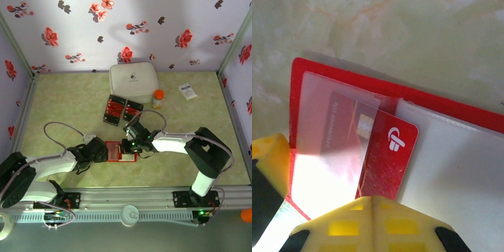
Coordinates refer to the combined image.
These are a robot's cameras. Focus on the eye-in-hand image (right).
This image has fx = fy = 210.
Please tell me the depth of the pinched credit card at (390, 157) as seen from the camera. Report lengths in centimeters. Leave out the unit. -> 10.2
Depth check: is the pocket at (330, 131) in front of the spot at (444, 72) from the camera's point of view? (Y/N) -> N
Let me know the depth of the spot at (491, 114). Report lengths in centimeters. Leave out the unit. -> 7.9
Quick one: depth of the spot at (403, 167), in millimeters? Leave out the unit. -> 99
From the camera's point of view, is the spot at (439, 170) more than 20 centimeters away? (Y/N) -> N
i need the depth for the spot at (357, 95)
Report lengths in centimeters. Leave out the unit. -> 10.7
